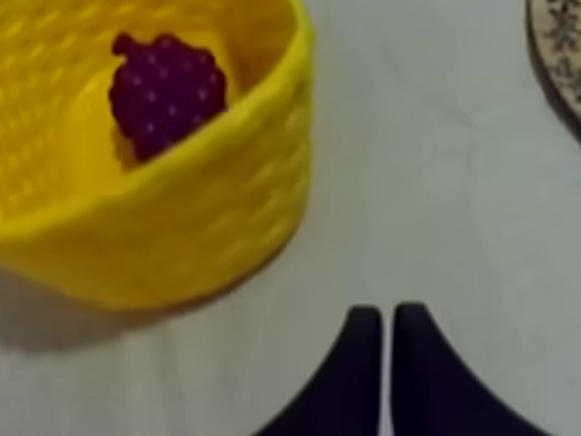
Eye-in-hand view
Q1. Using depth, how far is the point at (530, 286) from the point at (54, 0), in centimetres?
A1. 33.6

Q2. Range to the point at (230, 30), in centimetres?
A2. 42.9

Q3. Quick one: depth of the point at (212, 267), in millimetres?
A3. 310

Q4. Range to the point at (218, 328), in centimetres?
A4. 33.0

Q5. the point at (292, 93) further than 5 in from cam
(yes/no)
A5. yes

